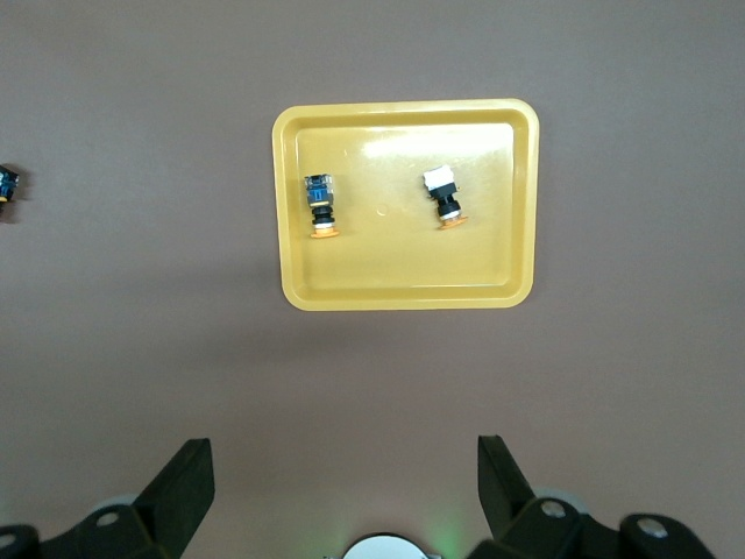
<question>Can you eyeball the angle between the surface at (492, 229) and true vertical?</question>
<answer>89 degrees</answer>
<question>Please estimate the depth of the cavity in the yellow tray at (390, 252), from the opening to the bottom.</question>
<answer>2.3 cm</answer>
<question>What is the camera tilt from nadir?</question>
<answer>12 degrees</answer>
